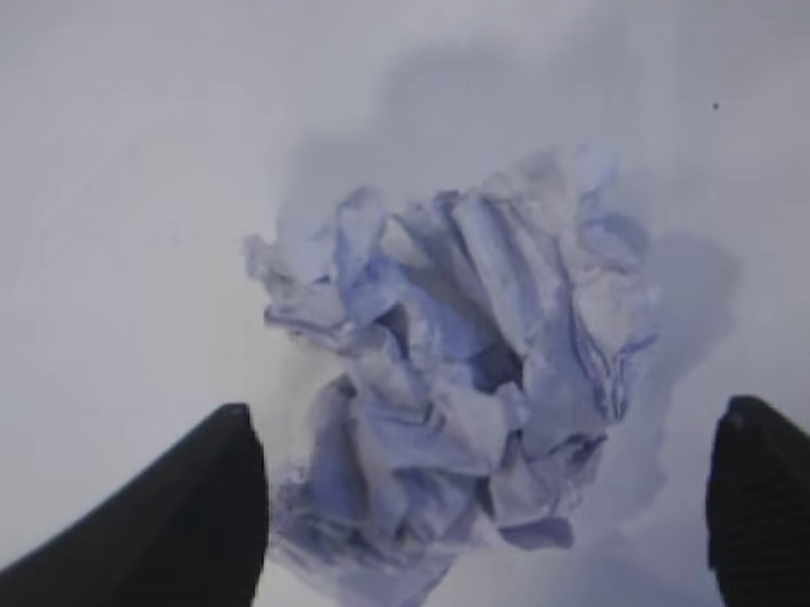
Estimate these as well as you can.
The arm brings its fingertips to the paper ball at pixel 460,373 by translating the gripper 0.3 cm to the left, 0.5 cm up and 0.5 cm forward.
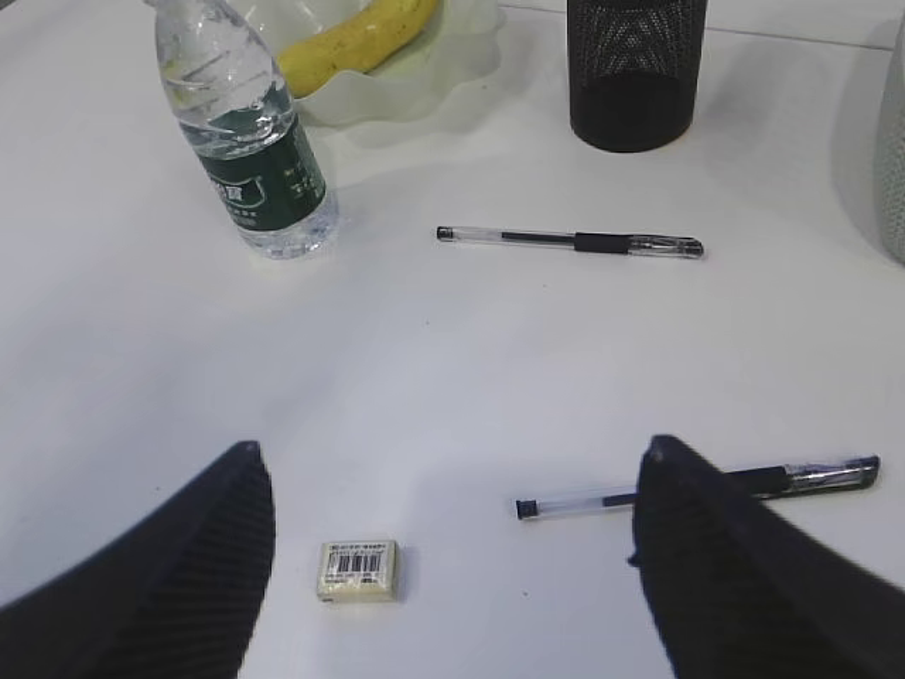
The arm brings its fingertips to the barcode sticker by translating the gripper 3.6 cm to the left, 14.3 cm down and 11.9 cm forward.
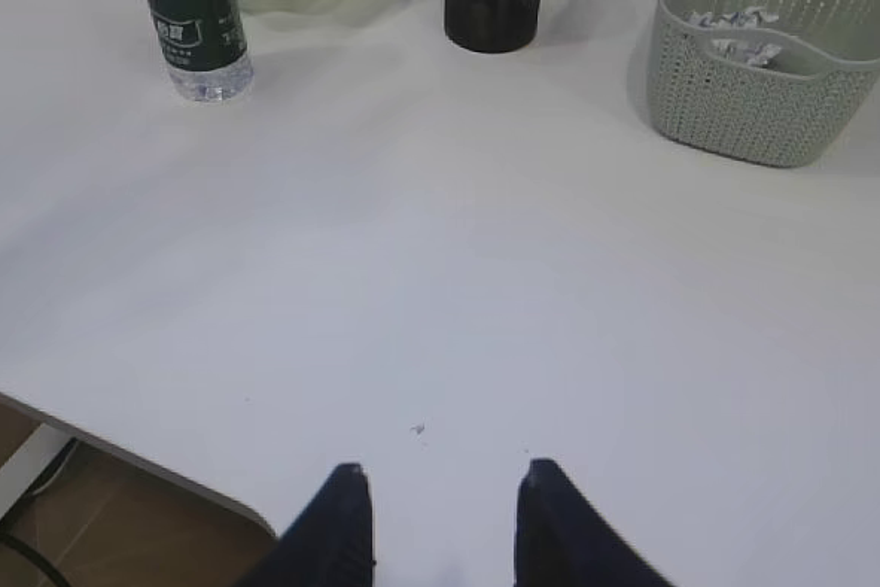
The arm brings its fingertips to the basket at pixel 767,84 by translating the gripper 21.3 cm to the right, 2.2 cm up and 37.9 cm forward.
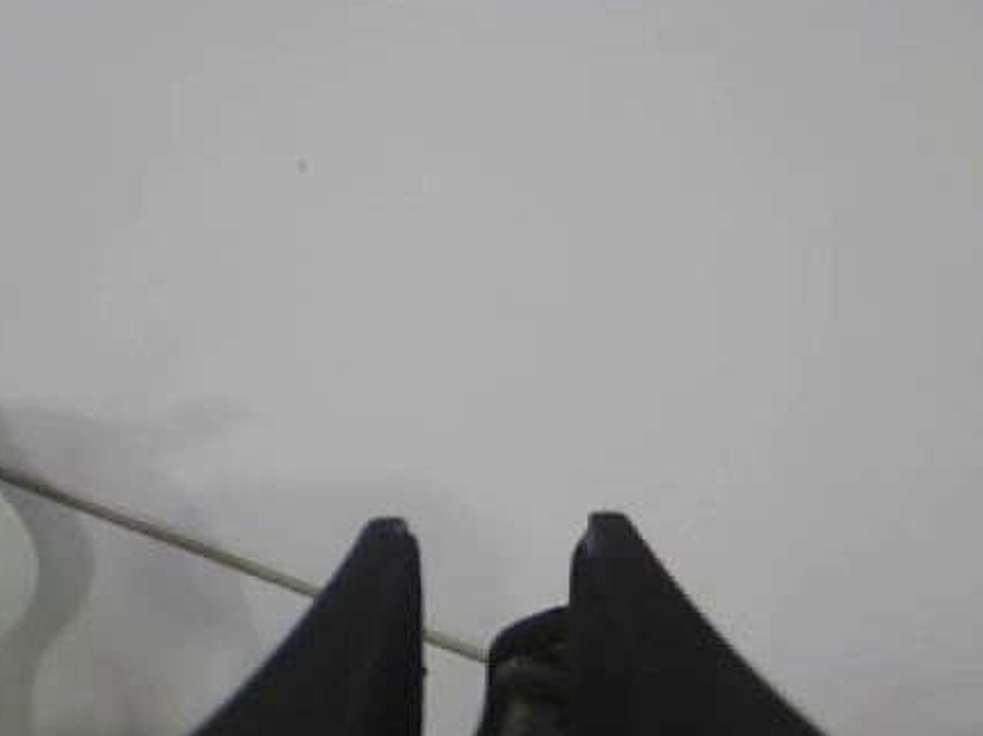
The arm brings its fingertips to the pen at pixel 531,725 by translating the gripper 0.5 cm to the right, 2.9 cm down and 0.4 cm forward.
